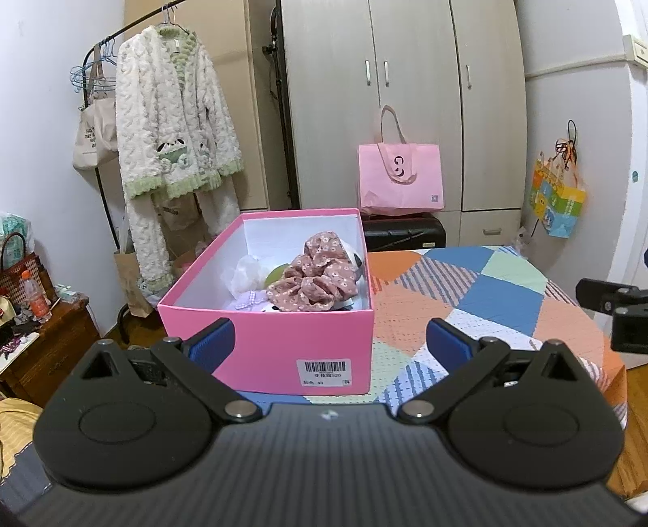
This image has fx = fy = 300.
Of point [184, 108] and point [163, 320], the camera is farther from point [184, 108].
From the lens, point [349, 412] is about 6 cm away.
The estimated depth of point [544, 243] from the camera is 105 cm.
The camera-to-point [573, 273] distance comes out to 83 cm.
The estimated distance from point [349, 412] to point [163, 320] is 26 cm.
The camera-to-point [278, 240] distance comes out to 51 cm.
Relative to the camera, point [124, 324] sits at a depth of 133 cm.
